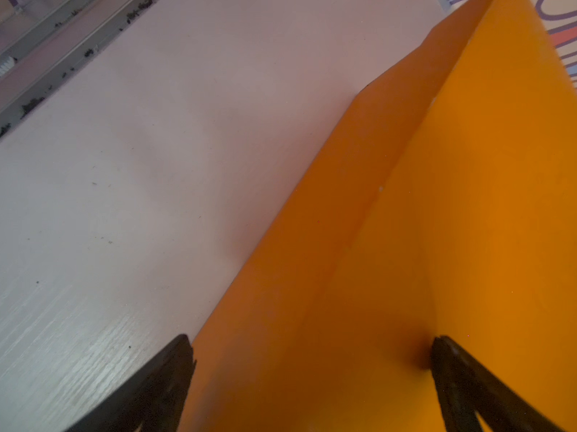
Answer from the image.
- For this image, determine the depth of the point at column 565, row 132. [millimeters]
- 118 mm.
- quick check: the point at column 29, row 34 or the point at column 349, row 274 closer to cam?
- The point at column 349, row 274.
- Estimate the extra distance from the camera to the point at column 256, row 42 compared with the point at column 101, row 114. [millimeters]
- 25 mm.
